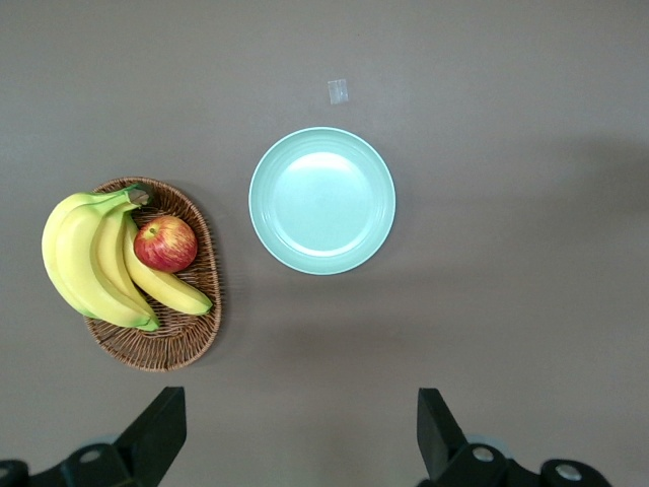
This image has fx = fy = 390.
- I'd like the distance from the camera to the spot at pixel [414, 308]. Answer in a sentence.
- Its depth is about 570 millimeters.
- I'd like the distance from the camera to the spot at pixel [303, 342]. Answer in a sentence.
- Its depth is about 586 millimeters.
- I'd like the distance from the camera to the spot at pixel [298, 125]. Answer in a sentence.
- Its depth is about 540 millimeters.
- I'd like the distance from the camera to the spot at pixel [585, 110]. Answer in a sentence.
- Its depth is about 519 millimeters.
